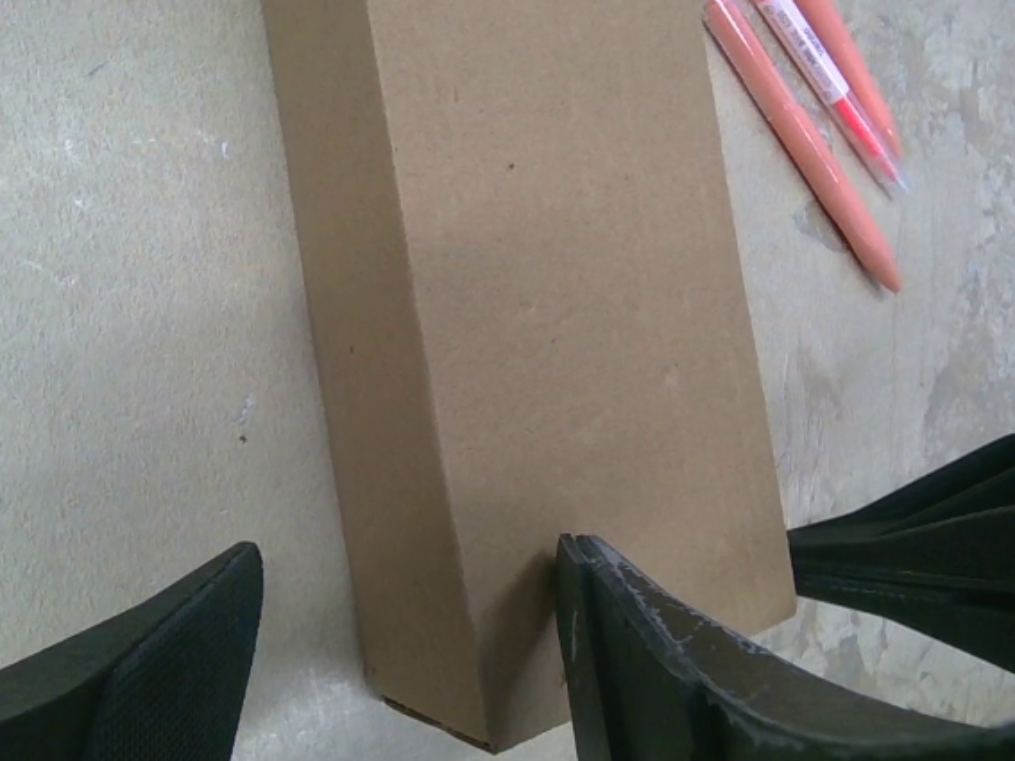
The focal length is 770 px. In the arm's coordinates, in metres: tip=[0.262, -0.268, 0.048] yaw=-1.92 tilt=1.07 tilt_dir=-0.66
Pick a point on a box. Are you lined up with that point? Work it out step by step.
Box: pixel (545, 394)
Where the gripper would land if lowered straight down: (418, 550)
Gap right in the image ≈ 0.022 m
Gap up in the image ≈ 0.030 m
Image right, in the arm's axes = (cos(yaw), sin(yaw)) = (cos(-1.92), sin(-1.92)) = (-0.342, -0.940)
Image up, in the arm's axes = (-sin(yaw), cos(yaw)) = (0.940, -0.342)
Move = gap right × image right + gap up × image up = 0.022 × (-0.342, -0.940) + 0.030 × (0.940, -0.342) = (0.021, -0.031) m
Goal = tip + move = (0.262, -0.268) + (0.021, -0.031) = (0.283, -0.299) m
Length of the move = √(0.021² + (-0.031)²) = 0.037 m
Lined up (within 0.02 m)? 0.037 ≥ 0.02, so no
